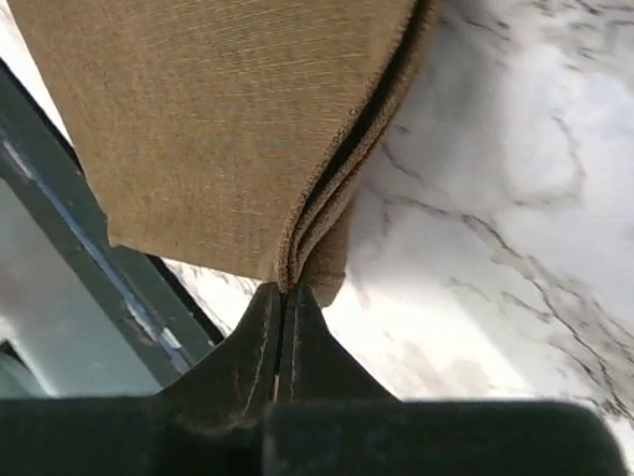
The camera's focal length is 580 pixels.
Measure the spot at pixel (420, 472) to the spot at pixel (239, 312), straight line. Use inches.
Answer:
The distance from the spot at pixel (420, 472) to the spot at pixel (239, 312) is 11.0 inches.
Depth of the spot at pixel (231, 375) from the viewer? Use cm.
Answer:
Relative to the camera, the spot at pixel (231, 375) sits at a depth of 8.9 centimeters.
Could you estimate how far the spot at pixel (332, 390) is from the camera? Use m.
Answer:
The spot at pixel (332, 390) is at a depth of 0.083 meters.
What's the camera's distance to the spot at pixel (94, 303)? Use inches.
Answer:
The spot at pixel (94, 303) lies at roughly 18.3 inches from the camera.
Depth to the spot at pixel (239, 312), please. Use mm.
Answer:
The z-distance from the camera to the spot at pixel (239, 312) is 306 millimeters.
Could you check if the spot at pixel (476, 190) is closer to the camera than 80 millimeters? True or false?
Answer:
false
